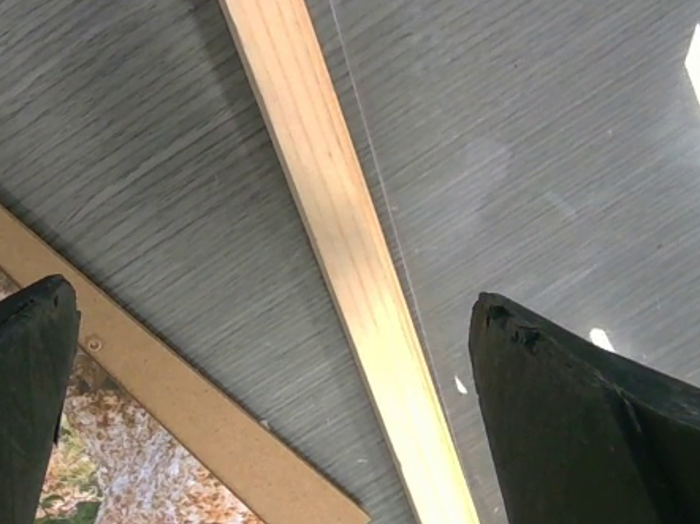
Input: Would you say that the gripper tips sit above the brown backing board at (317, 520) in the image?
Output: yes
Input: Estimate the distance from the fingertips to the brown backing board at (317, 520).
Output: 11.8 centimeters
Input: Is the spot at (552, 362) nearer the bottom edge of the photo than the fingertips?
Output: yes
